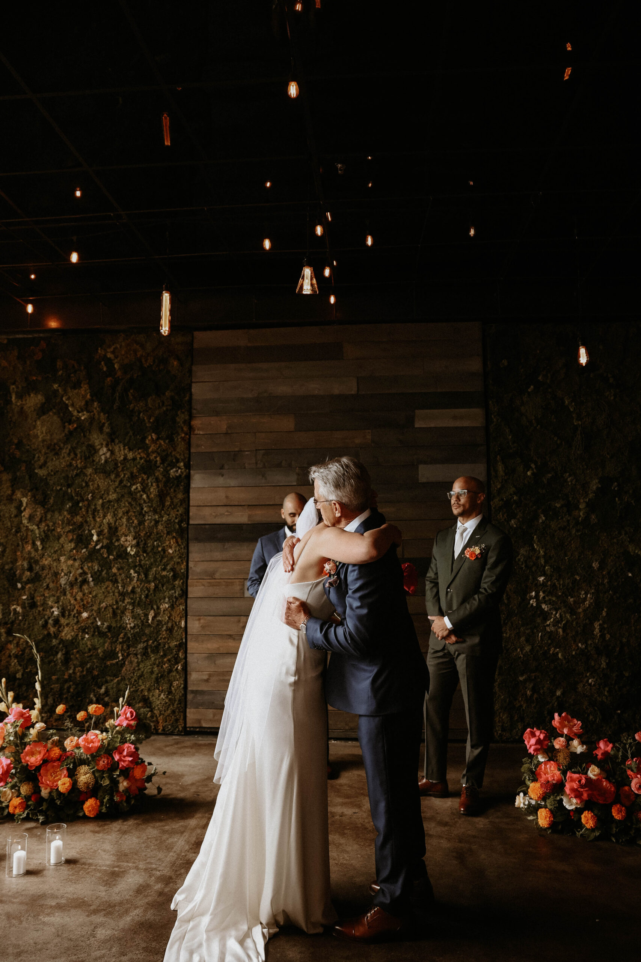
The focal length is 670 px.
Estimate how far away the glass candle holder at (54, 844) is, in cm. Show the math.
Edges: (56, 823), (55, 865)
True size: about 19.7 cm
Apparent size = sqrt((56 - 55)^2 + (865 - 823)^2) = 42 px
Depth = focal length * true size / apparent size = 670 * 19.7 / 42 = 314.3 cm
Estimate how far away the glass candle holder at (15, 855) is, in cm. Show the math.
Edges: (17, 835), (15, 876)
True size: about 18.6 cm
Apparent size = sqrt((17 - 15)^2 + (876 - 835)^2) = 41 px
Depth = focal length * true size / apparent size = 670 * 18.6 / 41 = 304.0 cm
